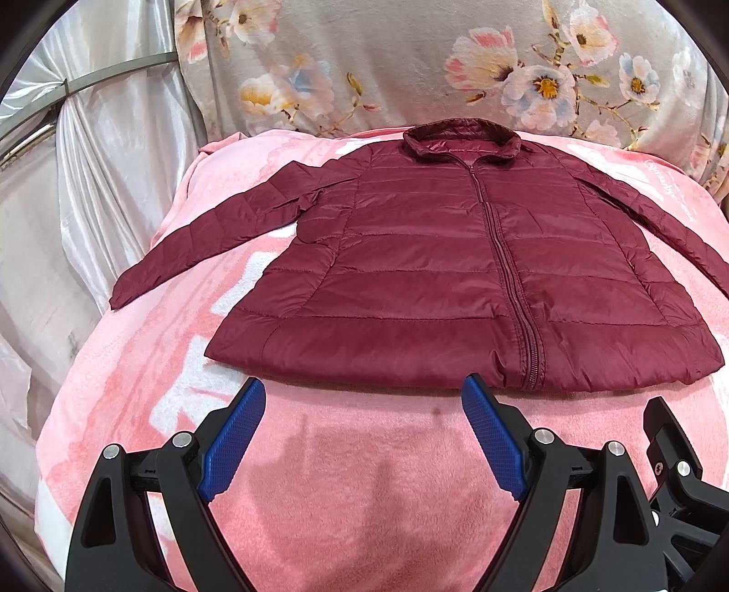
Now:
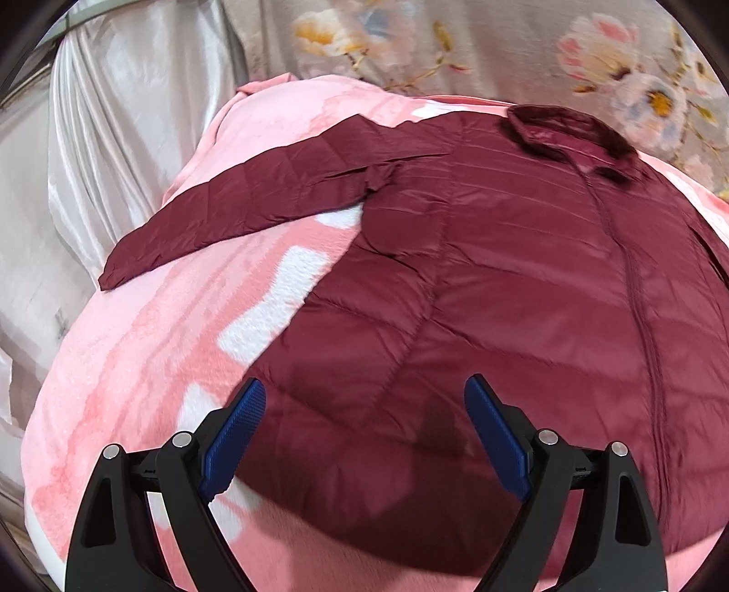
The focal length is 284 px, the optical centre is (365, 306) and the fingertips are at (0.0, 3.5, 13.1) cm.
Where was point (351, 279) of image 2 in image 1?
[287, 257]
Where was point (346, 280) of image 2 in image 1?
[285, 259]
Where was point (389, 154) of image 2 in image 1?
[315, 185]
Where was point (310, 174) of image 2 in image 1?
[262, 208]
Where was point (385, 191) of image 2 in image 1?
[311, 209]
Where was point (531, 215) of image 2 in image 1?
[410, 202]
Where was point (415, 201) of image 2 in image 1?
[330, 211]
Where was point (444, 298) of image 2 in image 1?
[342, 254]
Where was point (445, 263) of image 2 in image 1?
[344, 238]
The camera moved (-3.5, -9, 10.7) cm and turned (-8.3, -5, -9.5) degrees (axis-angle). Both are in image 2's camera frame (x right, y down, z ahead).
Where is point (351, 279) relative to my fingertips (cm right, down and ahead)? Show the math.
Same point in image 1: (287, 257)
Lens distortion: small
Corrected for the turn = (287, 257) rotated by (8.3, 5, 9.5) degrees = (323, 204)
Disparity in y = 204 - 279 = -75 px
Pixels from centre = 204 - 306 = -102 px
Depth = (focal length * move down - pixels from centre * move ahead) / disparity = (284 * (-9) - (-102) * 10.7) / (-75) = (-2556 - (-1091.4)) / (-75) = -1464.6 / (-75) = 19.5 cm
Right of the camera = (x - centre x) * depth / focal length = (351 - 365) * 19.5 / 284 = -1.0 cm
Down from the camera = (y - centre y) * depth / focal length = (279 - 306) * 19.5 / 284 = -1.9 cm
Offset = (right, down, depth) - fingertips = (-1.0, -1.9, 19.5) - (0.0, 3.5, 13.1) = (-1.0, -5.4, 6.4) cm
Between the fingers? no
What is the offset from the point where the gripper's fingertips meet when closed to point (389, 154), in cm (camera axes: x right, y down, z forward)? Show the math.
Same point in image 1: (315, 185)
Lens distortion: too large to triangulate
Depth by eye ~ 28.7 cm
Right of the camera ~ 2.7 cm
Down from the camera ~ -17.2 cm
Offset = (right, down, depth) - fingertips = (2.7, -17.2, 28.7) - (0.0, 3.5, 13.1) = (2.7, -20.7, 15.6) cm
Between the fingers? no
